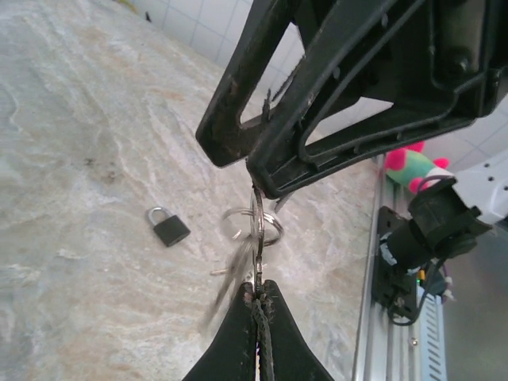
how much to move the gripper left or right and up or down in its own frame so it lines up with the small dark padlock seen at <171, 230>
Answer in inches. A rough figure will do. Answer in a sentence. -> It's 4 inches left and 5 inches down in the gripper's frame.
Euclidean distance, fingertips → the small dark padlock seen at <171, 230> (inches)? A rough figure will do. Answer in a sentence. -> I'd put it at 11 inches.
